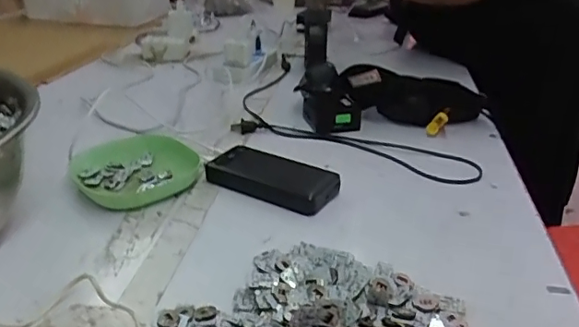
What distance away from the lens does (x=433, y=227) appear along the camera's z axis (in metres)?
0.65

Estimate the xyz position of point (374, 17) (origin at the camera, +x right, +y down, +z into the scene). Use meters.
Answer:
(0.276, -0.472, 1.696)

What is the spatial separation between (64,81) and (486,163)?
68.9cm

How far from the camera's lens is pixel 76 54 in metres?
1.29

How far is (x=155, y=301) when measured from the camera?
1.531 ft

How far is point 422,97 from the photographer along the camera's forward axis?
0.82m

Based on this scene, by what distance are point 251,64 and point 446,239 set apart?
1.819 feet

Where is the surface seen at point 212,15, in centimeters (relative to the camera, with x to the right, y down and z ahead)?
(-21.5, -41.4, 146.7)

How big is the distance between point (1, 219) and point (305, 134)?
16.95 inches

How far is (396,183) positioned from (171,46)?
2.174ft

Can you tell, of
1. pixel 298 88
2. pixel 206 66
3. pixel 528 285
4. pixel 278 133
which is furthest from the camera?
pixel 206 66

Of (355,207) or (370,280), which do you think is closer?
(370,280)

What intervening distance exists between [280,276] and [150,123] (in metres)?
0.41

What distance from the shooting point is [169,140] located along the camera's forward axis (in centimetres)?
69.3

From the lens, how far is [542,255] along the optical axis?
0.62 metres

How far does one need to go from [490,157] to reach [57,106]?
694 mm

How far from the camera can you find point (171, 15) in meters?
1.16

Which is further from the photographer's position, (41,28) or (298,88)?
(41,28)

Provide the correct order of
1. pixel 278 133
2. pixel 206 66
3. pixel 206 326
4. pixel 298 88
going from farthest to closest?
pixel 206 66 > pixel 298 88 > pixel 278 133 > pixel 206 326

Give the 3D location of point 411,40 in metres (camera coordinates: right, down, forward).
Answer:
(0.307, -0.310, 1.320)

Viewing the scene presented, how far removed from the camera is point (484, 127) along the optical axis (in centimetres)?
82.4

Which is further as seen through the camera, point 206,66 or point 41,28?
point 41,28

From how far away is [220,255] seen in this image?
512mm
